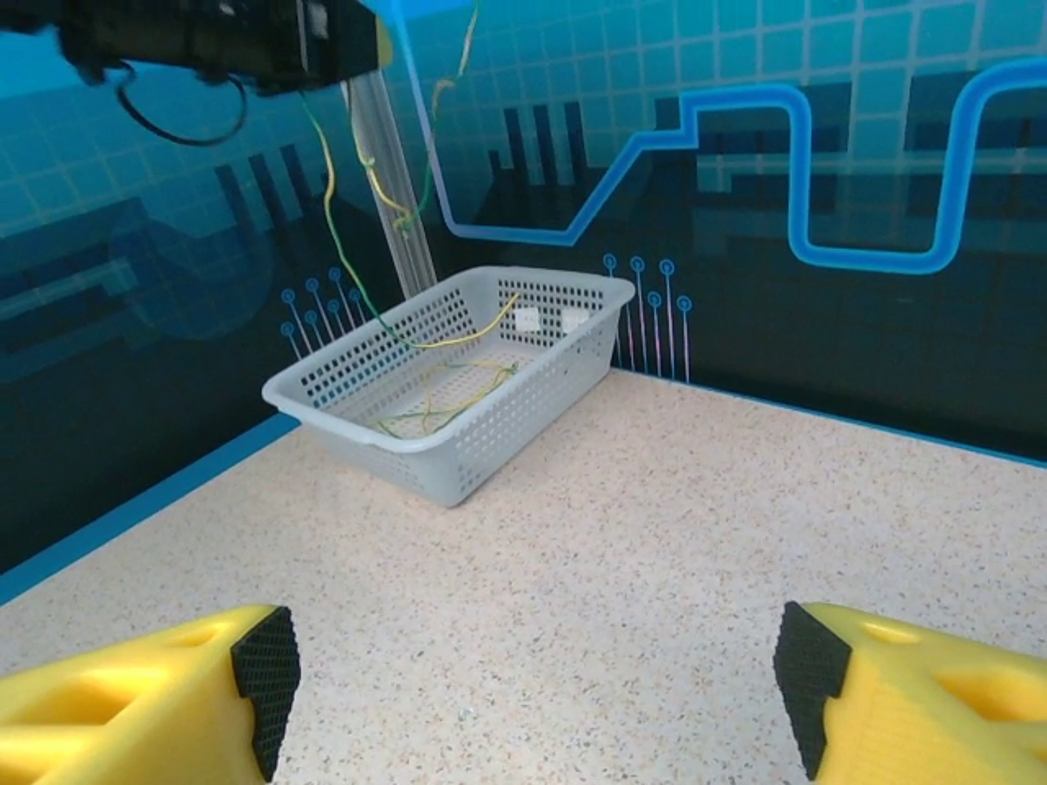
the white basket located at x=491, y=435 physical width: 355 mm.
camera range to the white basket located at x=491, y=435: 584 mm.
